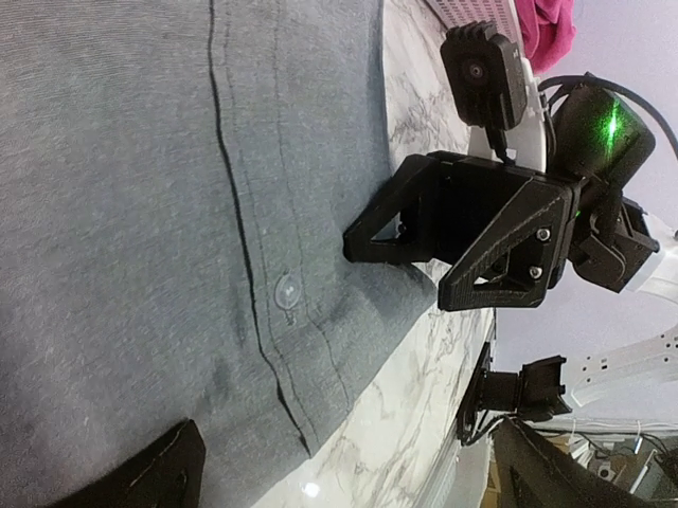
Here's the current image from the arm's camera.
1. Along the viewing direction, how far away is point 201,388 in cm? Answer in a sentence.
Its depth is about 9.8 centimeters.
2. How far away from the viewer does point 391,216 sit in cm? Answer in a sentence.
It's about 18.4 centimeters away.
3. Report the point-to-point distance between point 381,276 and point 201,388. (Unit: cm) Tell me briefly.
Looks like 12.9 centimeters.
4. Depth of point 214,252 from the viewer in cm? Tell me briefly.
Somewhere near 10.6 centimeters.
5. Estimate how far from the lens point 256,162 is. (Unit: cm) Tell me briefly.
12.6 centimeters.
6. how far away is point 66,386 from the camera in this shot
(Unit: cm) Tell me briefly.
Looks like 6.1 centimeters.
7. Checking: how far is point 391,216 from point 117,86 in cm? Tell me briefly.
Straight line: 14.1 centimeters.
